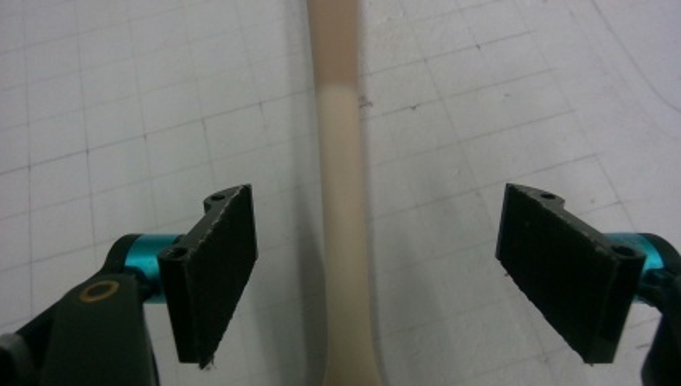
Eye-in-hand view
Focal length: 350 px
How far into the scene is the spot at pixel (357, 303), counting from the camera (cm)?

11.2 centimeters.

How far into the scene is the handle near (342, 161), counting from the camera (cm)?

13.0 centimeters.

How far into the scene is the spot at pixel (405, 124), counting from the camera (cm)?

13.8 centimeters.

